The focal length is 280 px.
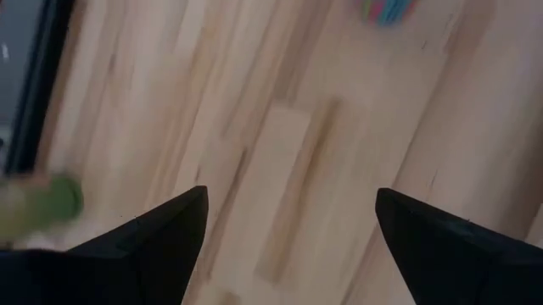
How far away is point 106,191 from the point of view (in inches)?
12.50

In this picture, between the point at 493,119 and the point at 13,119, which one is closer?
the point at 493,119

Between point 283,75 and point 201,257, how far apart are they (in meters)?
0.214

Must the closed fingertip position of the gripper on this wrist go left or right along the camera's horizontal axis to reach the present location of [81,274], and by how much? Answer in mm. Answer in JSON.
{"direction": "left", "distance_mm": 41}

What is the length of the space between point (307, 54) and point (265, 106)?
0.064 m

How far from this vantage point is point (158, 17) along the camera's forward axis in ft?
0.954

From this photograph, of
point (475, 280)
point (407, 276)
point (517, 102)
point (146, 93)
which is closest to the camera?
point (475, 280)

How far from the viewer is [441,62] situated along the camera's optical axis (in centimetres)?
24.4

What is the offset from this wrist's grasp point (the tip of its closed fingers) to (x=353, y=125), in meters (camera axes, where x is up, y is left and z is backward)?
(0.047, -0.066, -0.152)

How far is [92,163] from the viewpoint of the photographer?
1.044 feet

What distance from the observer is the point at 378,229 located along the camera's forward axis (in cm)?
26.4

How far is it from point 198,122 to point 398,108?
0.198 m

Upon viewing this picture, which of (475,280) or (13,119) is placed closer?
(475,280)

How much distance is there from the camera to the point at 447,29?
241mm

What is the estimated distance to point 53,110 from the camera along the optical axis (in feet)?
1.061

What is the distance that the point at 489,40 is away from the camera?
236mm

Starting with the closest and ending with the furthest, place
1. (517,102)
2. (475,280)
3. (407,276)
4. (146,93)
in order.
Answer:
(475,280) → (407,276) → (517,102) → (146,93)

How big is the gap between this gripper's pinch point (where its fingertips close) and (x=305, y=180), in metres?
0.166

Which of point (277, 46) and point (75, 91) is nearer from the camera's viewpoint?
point (277, 46)

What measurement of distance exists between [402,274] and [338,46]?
22.2cm

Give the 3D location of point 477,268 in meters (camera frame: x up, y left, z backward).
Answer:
(-0.026, -0.047, -0.062)

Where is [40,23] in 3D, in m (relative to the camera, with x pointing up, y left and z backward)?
(0.145, 0.255, -0.298)

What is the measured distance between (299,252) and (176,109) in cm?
19.8

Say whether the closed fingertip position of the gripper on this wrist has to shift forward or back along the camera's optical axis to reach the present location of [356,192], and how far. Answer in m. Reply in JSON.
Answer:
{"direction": "forward", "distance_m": 0.156}

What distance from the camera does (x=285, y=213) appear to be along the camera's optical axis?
28.0cm

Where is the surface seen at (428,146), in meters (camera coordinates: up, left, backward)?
(0.008, -0.142, -0.251)

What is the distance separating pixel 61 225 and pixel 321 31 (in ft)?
1.231
